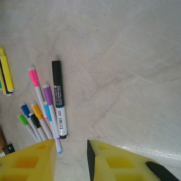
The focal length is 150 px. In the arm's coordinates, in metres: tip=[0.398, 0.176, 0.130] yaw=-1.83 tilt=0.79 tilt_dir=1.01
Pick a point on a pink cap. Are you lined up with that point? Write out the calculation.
Pink cap: pixel (31, 72)
Spot straight below the gripper: (140, 102)
Error right in the picture ≈ -0.214 m
Error up in the picture ≈ 0.021 m
Picture right, in the arm's axes = (cos(yaw), sin(yaw)) = (cos(-1.83), sin(-1.83)) = (-0.256, -0.967)
Picture up, in the arm's axes = (-sin(yaw), cos(yaw)) = (0.967, -0.256)
Move = error right × picture right + error up × picture up = -0.214 × (-0.256, -0.967) + 0.021 × (0.967, -0.256) = (0.075, 0.202) m
Target = tip + move = (0.398, 0.176) + (0.075, 0.202) = (0.473, 0.378) m
Length of the move = √(0.075² + 0.202²) = 0.215 m
Lined up (within 0.02 m)? 0.215 ≥ 0.02, so no
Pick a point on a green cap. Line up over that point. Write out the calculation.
Green cap: pixel (21, 119)
Spot straight below the gripper: (140, 102)
Error right in the picture ≈ -0.294 m
Error up in the picture ≈ -0.113 m
Picture right, in the arm's axes = (cos(yaw), sin(yaw)) = (cos(-1.83), sin(-1.83)) = (-0.256, -0.967)
Picture up, in the arm's axes = (-sin(yaw), cos(yaw)) = (0.967, -0.256)
Move = error right × picture right + error up × picture up = -0.294 × (-0.256, -0.967) + (-0.113) × (0.967, -0.256) = (-0.034, 0.313) m
Target = tip + move = (0.398, 0.176) + (-0.034, 0.313) = (0.364, 0.489) m
Length of the move = √((-0.034)² + 0.313²) = 0.315 m
Lined up before moving (within 0.02 m)? 0.315 ≥ 0.02, so no
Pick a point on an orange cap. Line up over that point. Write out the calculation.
Orange cap: pixel (36, 110)
Spot straight below the gripper: (140, 102)
Error right in the picture ≈ -0.215 m
Error up in the picture ≈ -0.065 m
Picture right, in the arm's axes = (cos(yaw), sin(yaw)) = (cos(-1.83), sin(-1.83)) = (-0.256, -0.967)
Picture up, in the arm's axes = (-sin(yaw), cos(yaw)) = (0.967, -0.256)
Move = error right × picture right + error up × picture up = -0.215 × (-0.256, -0.967) + (-0.065) × (0.967, -0.256) = (-0.008, 0.225) m
Target = tip + move = (0.398, 0.176) + (-0.008, 0.225) = (0.390, 0.401) m
Length of the move = √((-0.008)² + 0.225²) = 0.225 m
Lined up before moving (within 0.02 m)? 0.225 ≥ 0.02, so no
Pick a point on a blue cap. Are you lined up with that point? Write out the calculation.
Blue cap: pixel (25, 109)
Spot straight below the gripper: (140, 102)
Error right in the picture ≈ -0.266 m
Error up in the picture ≈ -0.077 m
Picture right, in the arm's axes = (cos(yaw), sin(yaw)) = (cos(-1.83), sin(-1.83)) = (-0.256, -0.967)
Picture up, in the arm's axes = (-sin(yaw), cos(yaw)) = (0.967, -0.256)
Move = error right × picture right + error up × picture up = -0.266 × (-0.256, -0.967) + (-0.077) × (0.967, -0.256) = (-0.006, 0.277) m
Target = tip + move = (0.398, 0.176) + (-0.006, 0.277) = (0.392, 0.453) m
Length of the move = √((-0.006)² + 0.277²) = 0.277 m
Lined up (within 0.02 m)? 0.277 ≥ 0.02, so no
